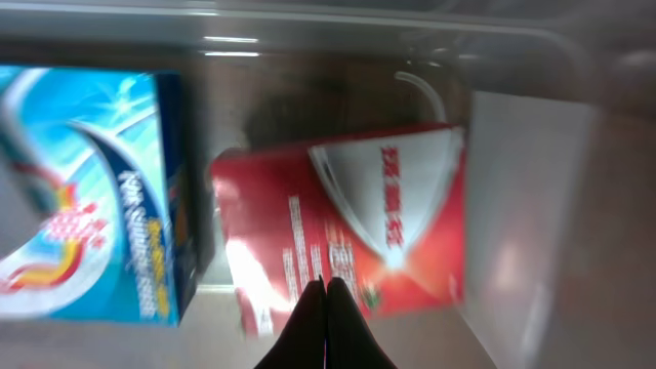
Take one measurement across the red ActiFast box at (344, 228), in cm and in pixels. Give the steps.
Physical span ≈ 8.5 cm
Endpoints: (225, 248), (463, 210)
Span in pixels = √((463 − 225)² + (248 − 210)²) = 241 px
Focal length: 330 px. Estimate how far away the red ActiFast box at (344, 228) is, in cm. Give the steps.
Distance from the camera = focal length × physical span / span in pixels = 330 × 8.5 / 241 = 11.6 cm
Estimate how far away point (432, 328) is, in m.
0.182
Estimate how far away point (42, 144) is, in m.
0.110
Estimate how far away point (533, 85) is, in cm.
14.4
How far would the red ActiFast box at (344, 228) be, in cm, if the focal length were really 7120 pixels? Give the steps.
Distance from the camera = focal length × physical span / span in pixels = 7120 × 8.5 / 241 = 251.1 cm
